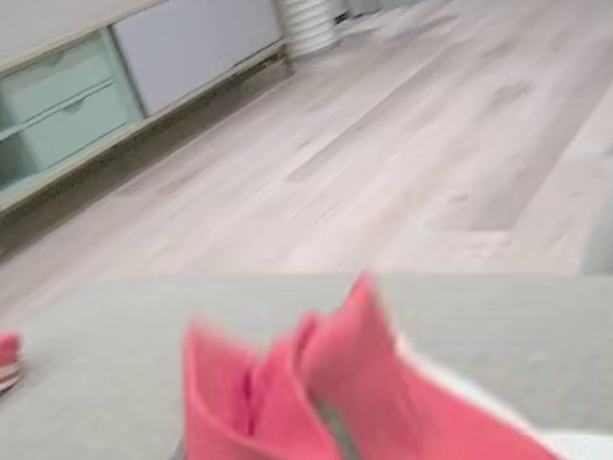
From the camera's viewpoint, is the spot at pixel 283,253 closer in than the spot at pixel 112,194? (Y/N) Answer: Y
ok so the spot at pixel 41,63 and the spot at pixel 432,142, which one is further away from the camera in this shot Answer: The spot at pixel 41,63
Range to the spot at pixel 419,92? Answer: 225 cm
